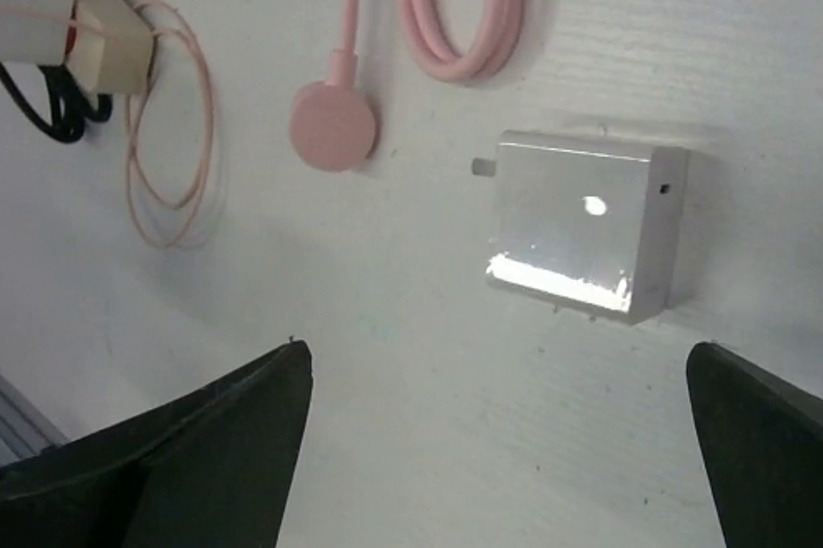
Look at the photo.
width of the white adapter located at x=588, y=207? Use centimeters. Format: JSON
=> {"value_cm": 5.8}
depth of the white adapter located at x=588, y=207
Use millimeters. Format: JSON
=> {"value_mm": 199}
